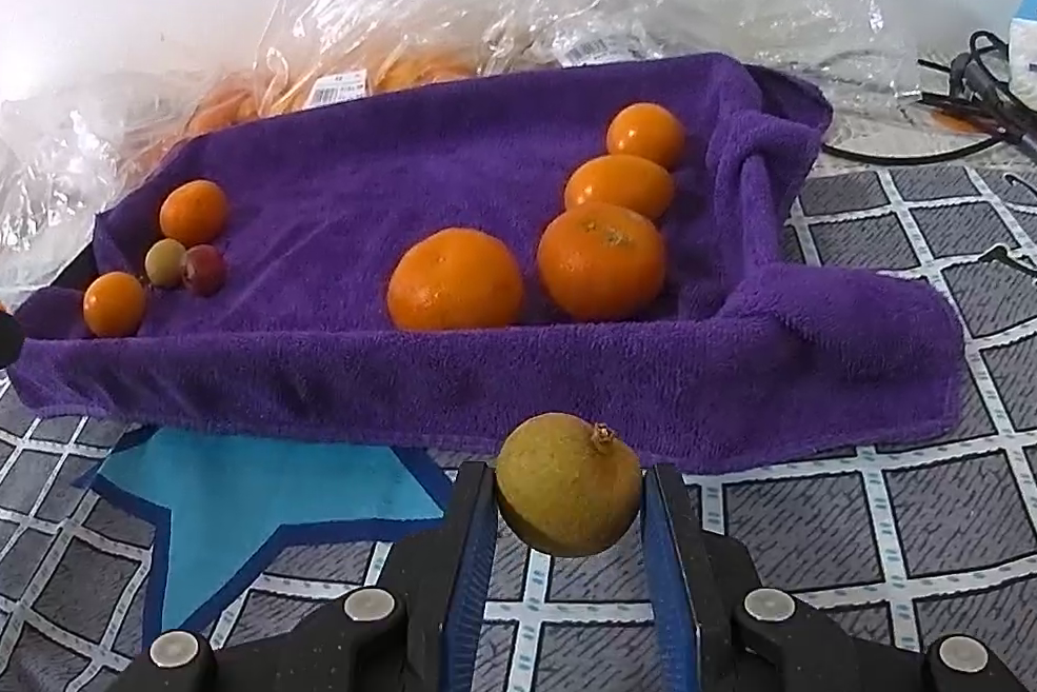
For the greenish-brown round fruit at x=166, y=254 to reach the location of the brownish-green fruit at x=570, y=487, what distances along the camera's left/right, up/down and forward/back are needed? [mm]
197 millimetres right, 59 millimetres down, 166 millimetres back
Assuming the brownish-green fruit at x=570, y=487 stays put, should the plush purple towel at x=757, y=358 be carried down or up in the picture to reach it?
down
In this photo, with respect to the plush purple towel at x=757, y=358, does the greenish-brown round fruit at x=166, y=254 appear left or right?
left
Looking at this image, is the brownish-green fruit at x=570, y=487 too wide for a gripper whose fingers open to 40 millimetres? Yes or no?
no
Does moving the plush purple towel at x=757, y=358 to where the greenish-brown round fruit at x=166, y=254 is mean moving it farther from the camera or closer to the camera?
farther
